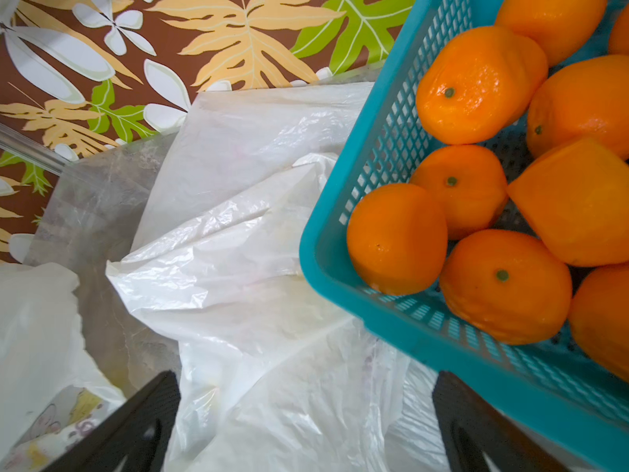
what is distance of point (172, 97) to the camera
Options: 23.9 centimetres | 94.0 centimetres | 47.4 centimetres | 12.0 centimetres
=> 47.4 centimetres
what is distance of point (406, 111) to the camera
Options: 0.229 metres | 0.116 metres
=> 0.229 metres
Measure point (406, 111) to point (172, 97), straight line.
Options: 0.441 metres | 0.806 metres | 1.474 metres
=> 0.441 metres
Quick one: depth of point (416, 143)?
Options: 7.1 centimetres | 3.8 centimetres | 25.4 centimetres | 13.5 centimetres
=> 25.4 centimetres
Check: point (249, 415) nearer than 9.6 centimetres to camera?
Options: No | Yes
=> No
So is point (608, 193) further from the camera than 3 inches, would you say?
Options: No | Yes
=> Yes
